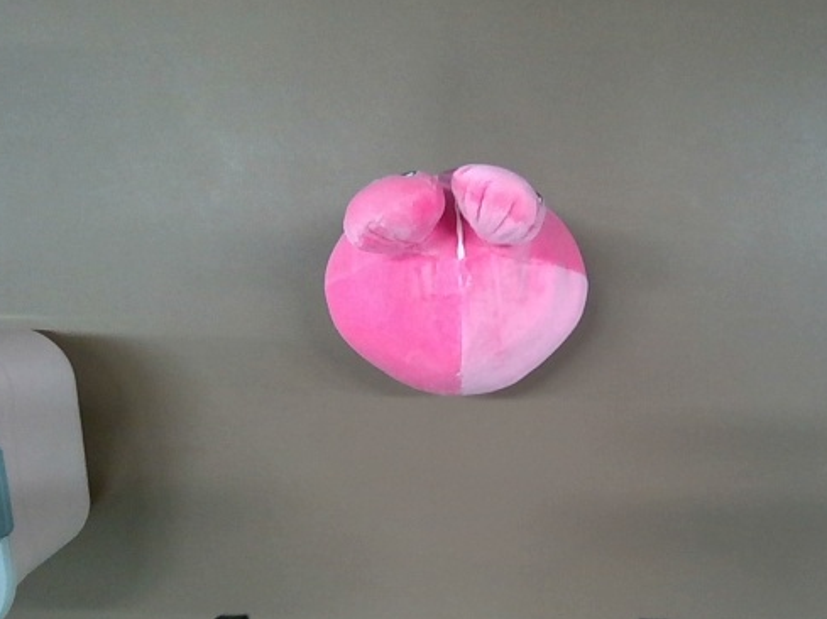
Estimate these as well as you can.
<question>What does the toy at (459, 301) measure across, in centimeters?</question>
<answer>Approx. 18.2 cm</answer>
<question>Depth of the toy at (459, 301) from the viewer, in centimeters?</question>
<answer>Approx. 40.7 cm</answer>
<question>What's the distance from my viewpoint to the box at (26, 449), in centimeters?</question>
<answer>Approx. 47.2 cm</answer>
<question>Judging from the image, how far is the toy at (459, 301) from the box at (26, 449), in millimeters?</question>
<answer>Approx. 339 mm</answer>
